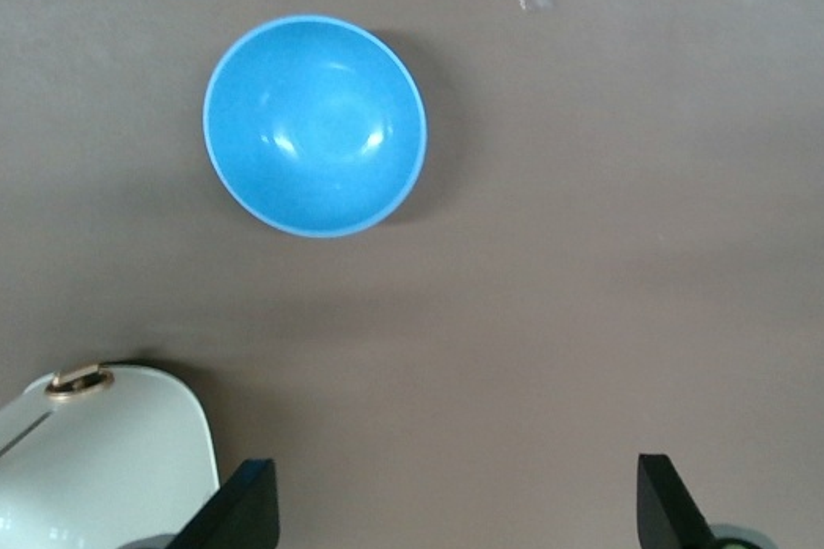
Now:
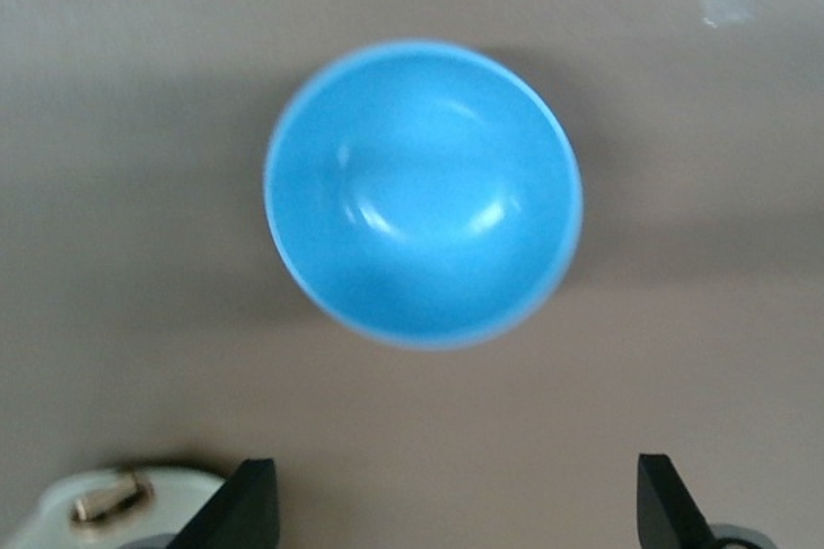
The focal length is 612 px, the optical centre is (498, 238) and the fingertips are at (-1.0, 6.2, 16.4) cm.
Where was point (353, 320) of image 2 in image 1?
[272, 219]
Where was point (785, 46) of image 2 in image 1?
[582, 29]
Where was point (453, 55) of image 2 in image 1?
[335, 25]
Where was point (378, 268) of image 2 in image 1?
[290, 181]
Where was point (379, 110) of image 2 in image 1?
[286, 65]
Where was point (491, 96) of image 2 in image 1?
[365, 56]
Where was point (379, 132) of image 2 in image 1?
[288, 83]
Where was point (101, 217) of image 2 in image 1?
[79, 154]
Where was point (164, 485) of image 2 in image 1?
[121, 372]
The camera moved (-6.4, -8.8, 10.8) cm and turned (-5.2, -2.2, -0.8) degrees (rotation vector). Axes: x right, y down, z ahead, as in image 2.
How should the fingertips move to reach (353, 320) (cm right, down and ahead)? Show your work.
Same point in image 1: (272, 219)
Lens distortion: small
With the camera's turn undone = (272, 219) rotated by (5.2, 2.2, 0.8) degrees = (298, 161)
Parallax in y = 161 - 320 = -159 px
Pixels from centre = 161 - 238 = -77 px
Depth = (focal length · move down - pixels from centre · move ahead) / parallax = (612 · (-8.8) - (-77) · 10.8) / (-159) = (-5385.6 - (-831.6)) / (-159) = -4554 / (-159) = 28.6 cm
Right of the camera = (x - centre x) · depth / focal length = (353 - 498) · 28.6 / 612 = -6.8 cm
Down from the camera = (y - centre y) · depth / focal length = (320 - 238) · 28.6 / 612 = 3.8 cm
From the fingertips = (right, down, depth) - fingertips = (-6.8, 3.8, 28.6) - (-1.0, 6.2, 16.4) = (-5.8, -2.4, 12.2) cm
Between the fingers? no
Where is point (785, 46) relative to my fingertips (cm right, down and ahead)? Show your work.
Same point in image 1: (582, 29)
Lens distortion: small
With the camera's turn undone = (582, 29) rotated by (5.2, 2.2, 0.8) degrees = (613, -35)
Parallax in x = 613 - 785 = -172 px
Pixels from centre = 613 - 498 = 115 px
Depth = (focal length · move right - pixels from centre · move ahead) / parallax = (612 · (-6.4) - 115 · 10.8) / (-172) = (-3916.8 - 1242) / (-172) = -5158.8 / (-172) = 30.0 cm
Right of the camera ≈ 14.2 cm
Down from the camera ≈ -9.5 cm
From the fingertips = (right, down, depth) - fingertips = (14.2, -9.5, 30.0) - (-1.0, 6.2, 16.4) = (15.2, -15.7, 13.6) cm
Between the fingers? no
